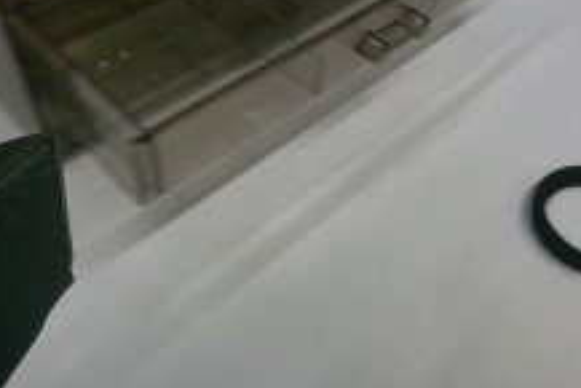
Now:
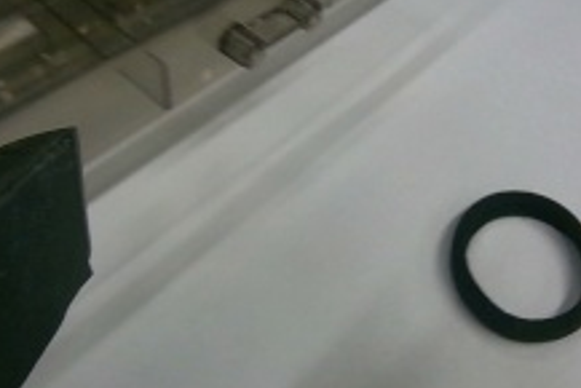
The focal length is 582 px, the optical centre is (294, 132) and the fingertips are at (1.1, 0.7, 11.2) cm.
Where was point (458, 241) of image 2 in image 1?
[538, 199]
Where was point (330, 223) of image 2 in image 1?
[434, 186]
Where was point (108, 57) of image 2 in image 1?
[266, 57]
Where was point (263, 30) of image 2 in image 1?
[389, 37]
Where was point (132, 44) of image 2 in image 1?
[295, 44]
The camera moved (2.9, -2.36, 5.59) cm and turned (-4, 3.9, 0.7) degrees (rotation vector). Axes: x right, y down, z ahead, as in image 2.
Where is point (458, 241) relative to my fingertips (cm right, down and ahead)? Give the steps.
Match in image 1: (538, 199)
Lens distortion: small
With the camera's turn undone = (538, 199) rotated by (4, -3.9, -0.7) degrees = (492, 154)
Parallax in y = 154 - 241 = -87 px
Pixels from centre = 154 - 132 = 22 px
Depth = (focal length * move down - pixels from centre * move ahead) / parallax = (582 * (-2.36) - 22 * 5.59) / (-87) = (-1373.52 - 122.98) / (-87) = -1496.5 / (-87) = 17.2 cm
Right of the camera = (x - centre x) * depth / focal length = (458 - 294) * 17.2 / 582 = 4.8 cm
Down from the camera = (y - centre y) * depth / focal length = (241 - 132) * 17.2 / 582 = 3.2 cm
From the fingertips = (right, down, depth) - fingertips = (4.8, 3.2, 17.2) - (1.1, 0.7, 11.2) = (3.7, 2.5, 6.0) cm
Between the fingers? no
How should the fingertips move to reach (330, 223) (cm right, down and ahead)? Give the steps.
Match in image 1: (434, 186)
Lens distortion: small
With the camera's turn undone = (434, 186) rotated by (4, -3.9, -0.7) degrees = (393, 143)
Parallax in y = 143 - 223 = -80 px
Pixels from centre = 143 - 132 = 11 px
Depth = (focal length * move down - pixels from centre * move ahead) / parallax = (582 * (-2.36) - 11 * 5.59) / (-80) = (-1373.52 - 61.49) / (-80) = -1435.01 / (-80) = 17.9 cm
Right of the camera = (x - centre x) * depth / focal length = (330 - 294) * 17.9 / 582 = 1.1 cm
Down from the camera = (y - centre y) * depth / focal length = (223 - 132) * 17.9 / 582 = 2.8 cm
From the fingertips = (right, down, depth) - fingertips = (1.1, 2.8, 17.9) - (1.1, 0.7, 11.2) = (0.0, 2.1, 6.7) cm
Between the fingers? no
